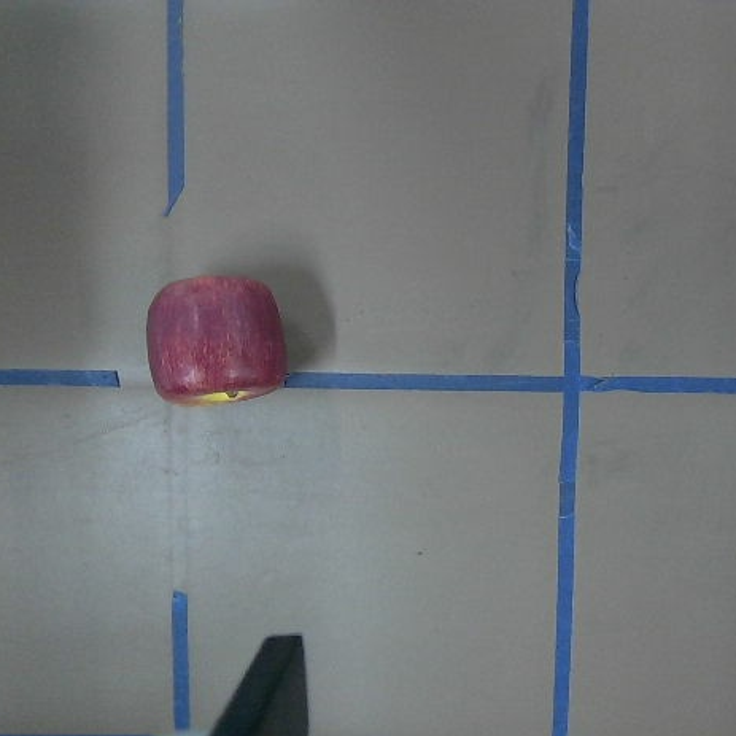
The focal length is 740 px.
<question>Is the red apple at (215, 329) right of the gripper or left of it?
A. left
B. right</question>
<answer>A.</answer>
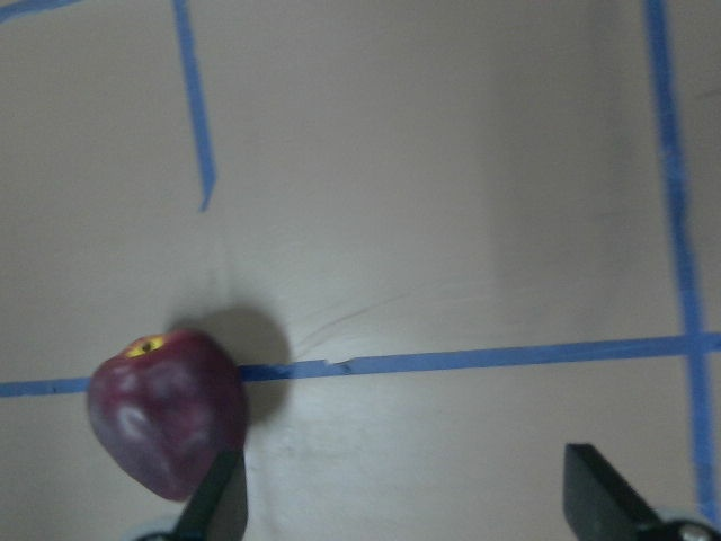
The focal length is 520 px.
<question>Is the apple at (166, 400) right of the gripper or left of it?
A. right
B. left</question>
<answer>B.</answer>
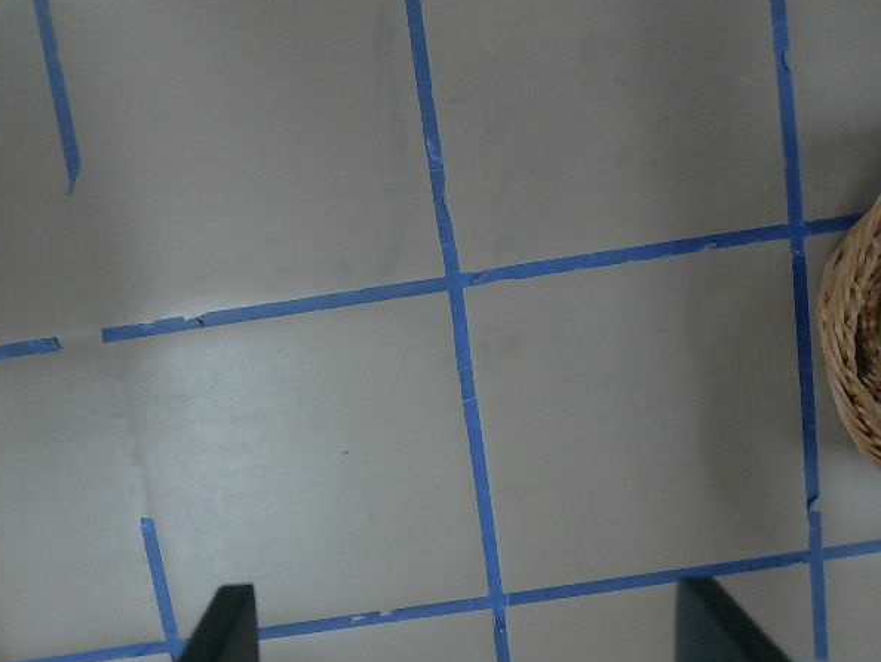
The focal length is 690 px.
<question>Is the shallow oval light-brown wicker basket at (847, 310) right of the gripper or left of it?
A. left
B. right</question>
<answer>B.</answer>
